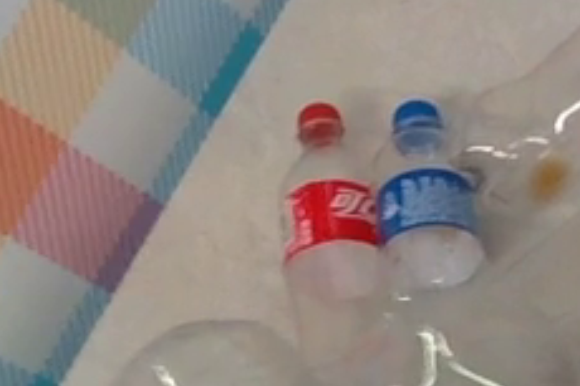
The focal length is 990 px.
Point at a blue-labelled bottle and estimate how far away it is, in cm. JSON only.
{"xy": [424, 195], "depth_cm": 53.6}
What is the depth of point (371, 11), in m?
0.74
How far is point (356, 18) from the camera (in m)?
0.74
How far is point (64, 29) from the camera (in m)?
0.76
